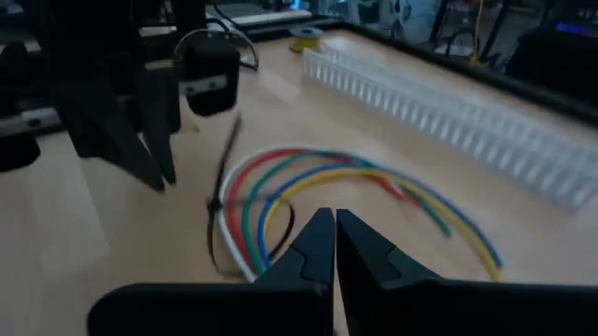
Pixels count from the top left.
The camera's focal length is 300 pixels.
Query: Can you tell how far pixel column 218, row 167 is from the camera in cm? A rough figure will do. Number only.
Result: 32
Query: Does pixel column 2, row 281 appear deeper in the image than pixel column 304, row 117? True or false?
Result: false
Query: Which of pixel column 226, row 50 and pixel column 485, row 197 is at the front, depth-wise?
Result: pixel column 226, row 50
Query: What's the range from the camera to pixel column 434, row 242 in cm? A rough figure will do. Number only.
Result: 27
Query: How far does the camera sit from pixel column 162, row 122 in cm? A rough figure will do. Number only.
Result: 20
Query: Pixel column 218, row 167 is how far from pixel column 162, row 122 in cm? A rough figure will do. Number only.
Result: 12
